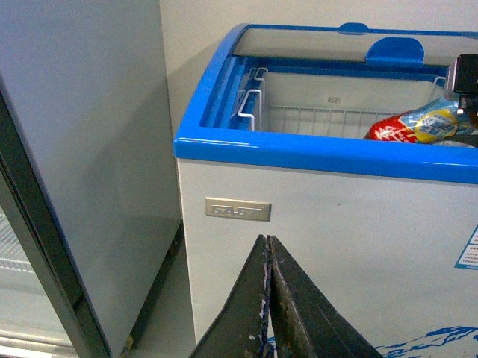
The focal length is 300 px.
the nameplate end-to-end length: 7 cm
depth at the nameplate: 31 cm
